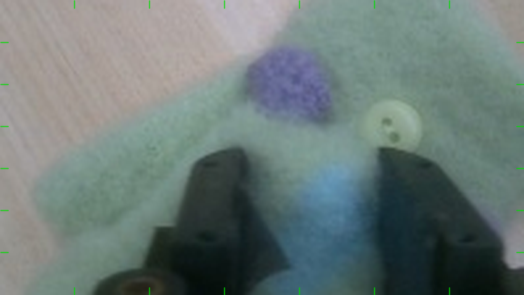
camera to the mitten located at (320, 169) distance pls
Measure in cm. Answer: Around 9 centimeters.
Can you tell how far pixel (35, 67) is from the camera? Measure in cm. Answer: The camera is 13 centimeters from pixel (35, 67).
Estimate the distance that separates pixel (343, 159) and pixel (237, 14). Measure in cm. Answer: It's about 5 centimeters.
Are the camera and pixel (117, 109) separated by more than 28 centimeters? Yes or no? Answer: No.
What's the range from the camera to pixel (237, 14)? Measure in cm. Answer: That's 13 centimeters.
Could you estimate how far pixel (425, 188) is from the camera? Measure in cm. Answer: Depth: 8 centimeters.
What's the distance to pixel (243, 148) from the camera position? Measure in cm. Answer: About 10 centimeters.
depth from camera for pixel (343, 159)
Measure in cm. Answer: About 9 centimeters.
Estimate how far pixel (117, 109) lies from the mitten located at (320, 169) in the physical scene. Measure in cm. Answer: I'd say 5 centimeters.
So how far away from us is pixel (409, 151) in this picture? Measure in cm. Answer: Its depth is about 10 centimeters.
